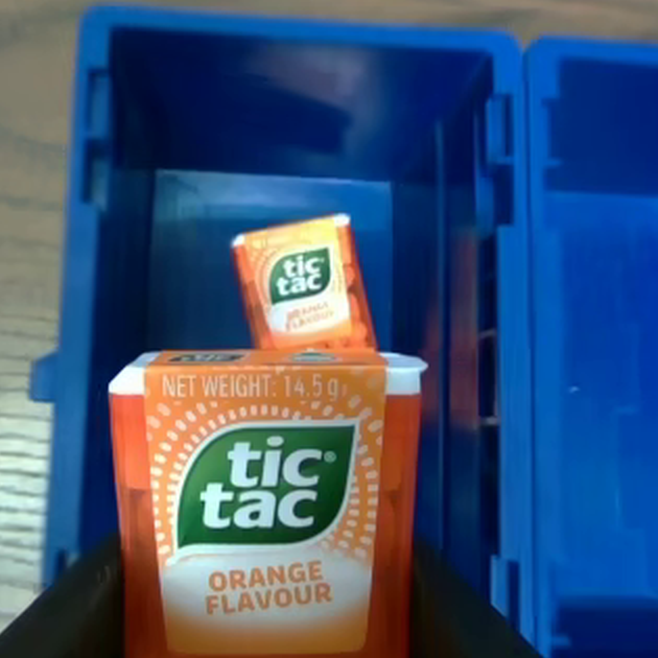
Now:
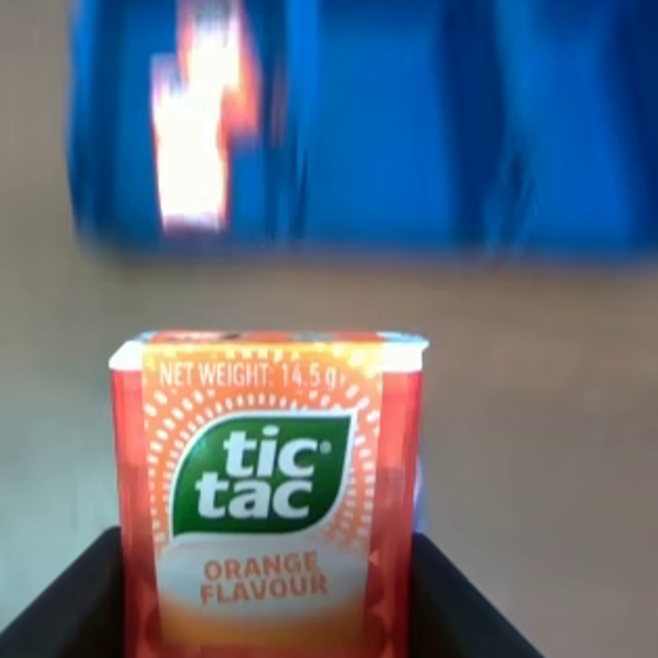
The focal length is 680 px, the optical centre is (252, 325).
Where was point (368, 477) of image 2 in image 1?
moved
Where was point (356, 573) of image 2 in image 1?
moved
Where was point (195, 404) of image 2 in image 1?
moved
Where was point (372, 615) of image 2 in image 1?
on the gripper
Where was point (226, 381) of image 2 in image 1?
moved
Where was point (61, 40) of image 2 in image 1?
[52, 270]
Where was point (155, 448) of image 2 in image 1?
moved
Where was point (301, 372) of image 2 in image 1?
moved
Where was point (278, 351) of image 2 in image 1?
moved
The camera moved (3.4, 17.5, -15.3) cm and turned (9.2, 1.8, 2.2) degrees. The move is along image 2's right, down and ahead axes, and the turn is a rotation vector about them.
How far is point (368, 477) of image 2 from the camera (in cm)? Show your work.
In image 1: it moved, so can't triangulate
Depth by eye: about 7.7 cm
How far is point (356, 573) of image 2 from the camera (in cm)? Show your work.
In image 1: it moved, so can't triangulate
Depth by eye: about 7.8 cm
